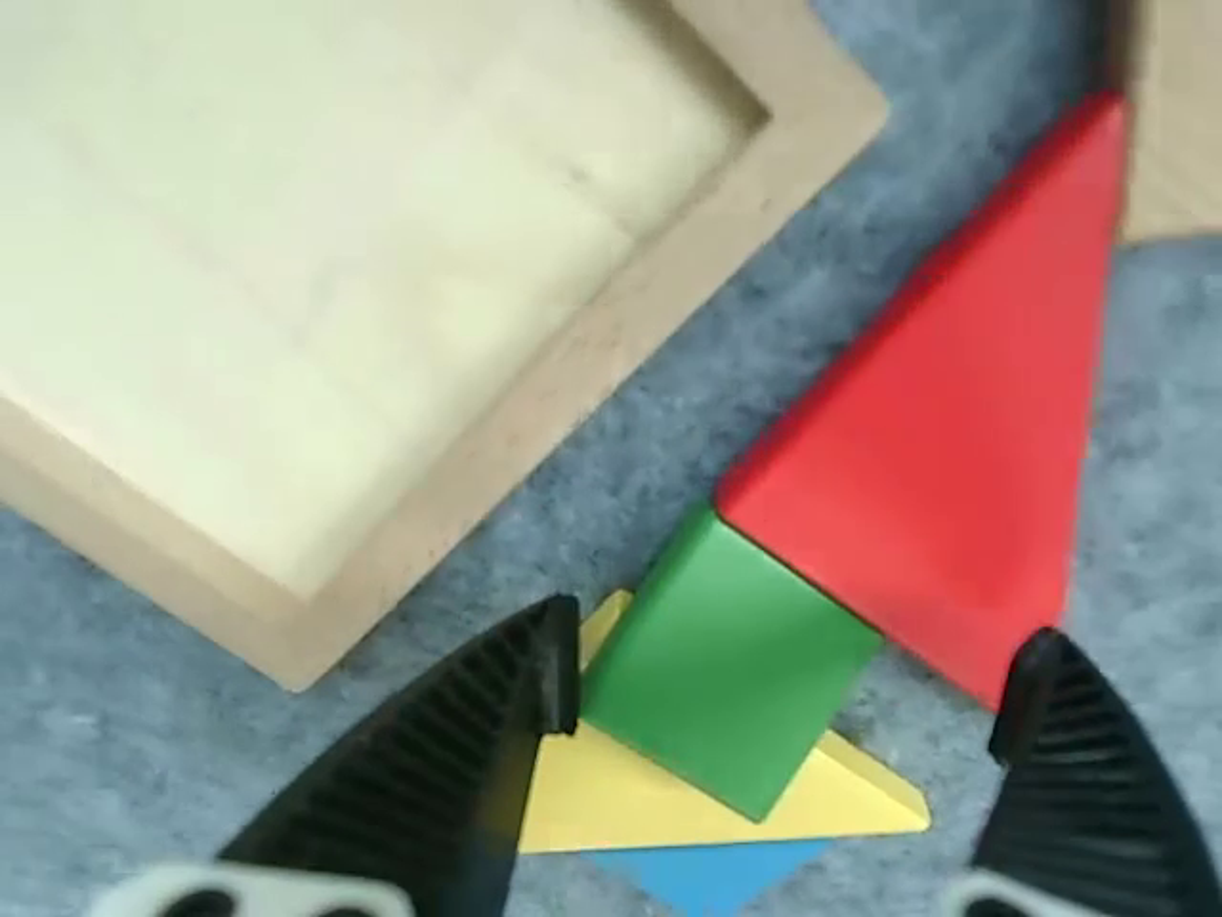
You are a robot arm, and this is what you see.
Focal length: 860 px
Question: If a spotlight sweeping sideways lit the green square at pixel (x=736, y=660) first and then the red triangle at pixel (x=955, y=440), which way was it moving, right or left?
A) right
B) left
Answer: A

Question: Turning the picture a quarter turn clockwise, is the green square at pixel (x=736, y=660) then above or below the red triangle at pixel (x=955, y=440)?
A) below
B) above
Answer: B

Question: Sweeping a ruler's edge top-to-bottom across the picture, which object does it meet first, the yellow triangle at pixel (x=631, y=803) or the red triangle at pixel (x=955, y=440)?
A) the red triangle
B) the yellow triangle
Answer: A

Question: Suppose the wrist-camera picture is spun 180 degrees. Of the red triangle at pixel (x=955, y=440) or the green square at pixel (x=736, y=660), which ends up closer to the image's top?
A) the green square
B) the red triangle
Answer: A

